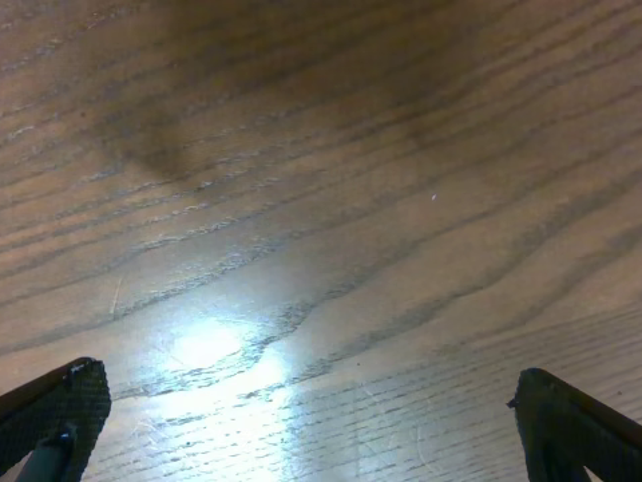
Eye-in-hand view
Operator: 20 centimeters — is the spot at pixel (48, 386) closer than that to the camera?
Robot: Yes
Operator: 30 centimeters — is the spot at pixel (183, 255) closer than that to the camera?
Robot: Yes
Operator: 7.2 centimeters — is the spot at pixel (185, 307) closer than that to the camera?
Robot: No
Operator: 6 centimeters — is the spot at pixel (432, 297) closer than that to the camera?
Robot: No
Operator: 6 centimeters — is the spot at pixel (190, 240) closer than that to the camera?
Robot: No
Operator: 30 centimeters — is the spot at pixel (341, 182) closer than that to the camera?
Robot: Yes
